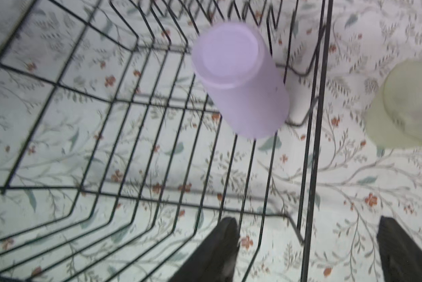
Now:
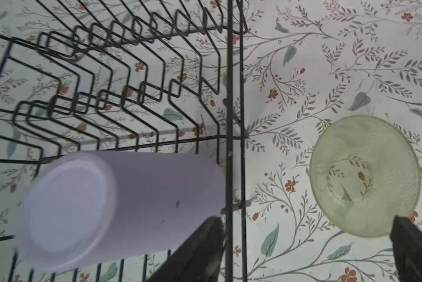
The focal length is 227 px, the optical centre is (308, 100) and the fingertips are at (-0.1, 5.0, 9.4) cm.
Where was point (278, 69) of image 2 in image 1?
[339, 30]
